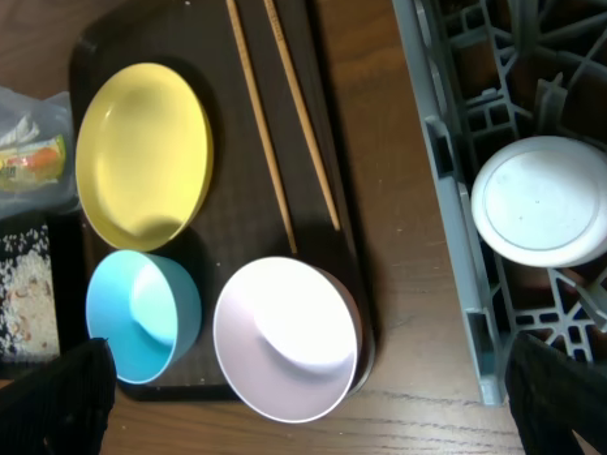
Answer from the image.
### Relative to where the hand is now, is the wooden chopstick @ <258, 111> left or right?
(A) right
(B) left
(B) left

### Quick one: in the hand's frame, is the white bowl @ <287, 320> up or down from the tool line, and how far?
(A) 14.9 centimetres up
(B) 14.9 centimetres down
(B) 14.9 centimetres down

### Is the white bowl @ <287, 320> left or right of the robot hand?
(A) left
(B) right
(A) left

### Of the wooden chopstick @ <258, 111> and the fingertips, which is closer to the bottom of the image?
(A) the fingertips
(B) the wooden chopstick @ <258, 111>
(A) the fingertips

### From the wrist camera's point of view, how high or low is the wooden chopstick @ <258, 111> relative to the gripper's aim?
0.4 centimetres up.

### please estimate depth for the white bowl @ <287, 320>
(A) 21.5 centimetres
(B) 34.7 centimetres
(B) 34.7 centimetres

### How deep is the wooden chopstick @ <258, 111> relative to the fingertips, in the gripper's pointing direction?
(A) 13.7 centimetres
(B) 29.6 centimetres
(B) 29.6 centimetres

